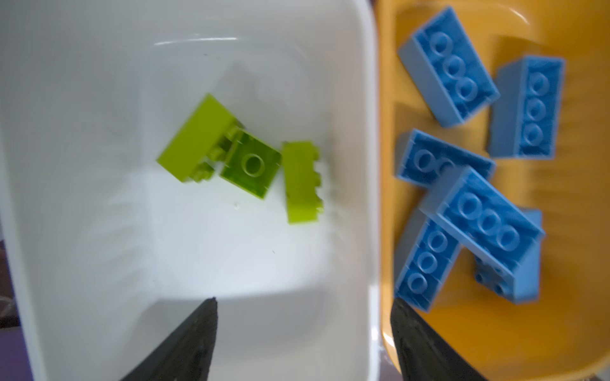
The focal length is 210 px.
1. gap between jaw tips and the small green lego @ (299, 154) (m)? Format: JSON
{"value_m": 0.08}
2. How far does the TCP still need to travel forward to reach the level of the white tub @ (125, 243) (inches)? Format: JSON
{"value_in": 2}
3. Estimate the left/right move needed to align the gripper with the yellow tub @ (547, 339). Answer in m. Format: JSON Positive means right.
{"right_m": 0.16}
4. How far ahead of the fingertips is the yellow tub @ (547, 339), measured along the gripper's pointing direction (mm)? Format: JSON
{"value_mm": 22}
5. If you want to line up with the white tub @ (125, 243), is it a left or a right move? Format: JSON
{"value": "left"}
